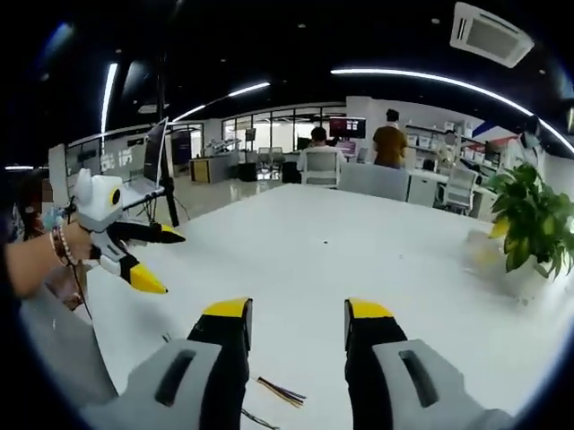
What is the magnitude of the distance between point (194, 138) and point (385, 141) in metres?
5.78

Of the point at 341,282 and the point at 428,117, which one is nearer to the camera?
the point at 341,282

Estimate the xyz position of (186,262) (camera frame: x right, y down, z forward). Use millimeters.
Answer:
(-274, 113, 418)

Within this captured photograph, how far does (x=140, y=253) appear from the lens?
0.43m

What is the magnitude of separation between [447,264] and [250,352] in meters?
0.52

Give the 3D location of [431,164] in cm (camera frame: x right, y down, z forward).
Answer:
(374.2, -145.4, 401.3)

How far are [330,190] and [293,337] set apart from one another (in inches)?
36.16

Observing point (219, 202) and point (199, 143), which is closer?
point (219, 202)

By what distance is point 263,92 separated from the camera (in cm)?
500.7

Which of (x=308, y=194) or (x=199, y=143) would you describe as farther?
(x=199, y=143)

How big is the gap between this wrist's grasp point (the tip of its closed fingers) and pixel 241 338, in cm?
6.7

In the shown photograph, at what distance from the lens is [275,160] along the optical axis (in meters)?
5.39

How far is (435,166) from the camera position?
12.380ft

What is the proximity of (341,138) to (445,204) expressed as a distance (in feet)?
7.09

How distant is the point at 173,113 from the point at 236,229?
6.58m

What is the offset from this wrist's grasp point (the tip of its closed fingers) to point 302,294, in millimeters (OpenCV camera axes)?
(5, 90, 212)

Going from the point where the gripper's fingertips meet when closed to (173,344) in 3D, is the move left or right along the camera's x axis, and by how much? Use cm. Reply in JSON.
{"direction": "left", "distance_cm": 6.1}

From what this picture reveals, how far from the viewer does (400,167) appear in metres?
2.11

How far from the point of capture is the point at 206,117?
5.43 meters

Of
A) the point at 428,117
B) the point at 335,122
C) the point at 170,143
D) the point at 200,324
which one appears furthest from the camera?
the point at 170,143

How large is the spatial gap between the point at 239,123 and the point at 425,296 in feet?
22.25

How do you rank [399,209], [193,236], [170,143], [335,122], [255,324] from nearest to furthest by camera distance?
[255,324]
[193,236]
[399,209]
[335,122]
[170,143]

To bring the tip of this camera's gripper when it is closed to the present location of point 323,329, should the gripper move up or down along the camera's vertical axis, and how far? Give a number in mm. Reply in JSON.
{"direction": "down", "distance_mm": 122}

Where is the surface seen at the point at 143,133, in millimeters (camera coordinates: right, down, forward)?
(-4481, -2498, 3881)

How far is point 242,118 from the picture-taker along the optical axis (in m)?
5.69

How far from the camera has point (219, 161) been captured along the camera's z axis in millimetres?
4600

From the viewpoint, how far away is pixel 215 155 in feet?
15.64
